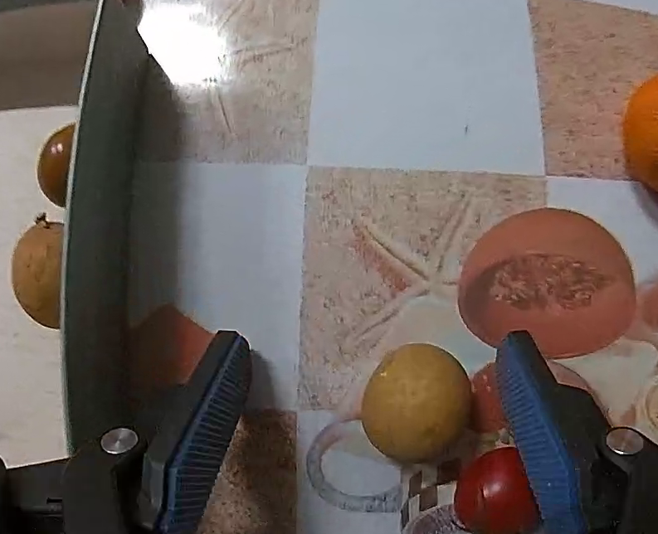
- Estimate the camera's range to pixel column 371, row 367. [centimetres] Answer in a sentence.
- In this image, the depth of pixel column 371, row 367 is roughly 12.8 cm.
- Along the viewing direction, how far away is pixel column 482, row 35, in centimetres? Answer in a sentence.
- Relative to the camera, pixel column 482, row 35 sits at a depth of 13.6 cm.
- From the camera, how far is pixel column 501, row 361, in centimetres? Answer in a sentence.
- The camera's distance to pixel column 501, row 361 comes out to 11.4 cm.
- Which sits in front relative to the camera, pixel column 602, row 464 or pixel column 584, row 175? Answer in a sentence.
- Looking at pixel column 602, row 464 and pixel column 584, row 175, the camera sits closer to pixel column 602, row 464.
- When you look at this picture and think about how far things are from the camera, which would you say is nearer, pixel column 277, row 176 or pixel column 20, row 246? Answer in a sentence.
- Of pixel column 20, row 246 and pixel column 277, row 176, the one nearer the lens is pixel column 20, row 246.
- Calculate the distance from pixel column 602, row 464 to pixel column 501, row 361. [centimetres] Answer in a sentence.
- Pixel column 602, row 464 and pixel column 501, row 361 sit about 4.4 cm from each other.
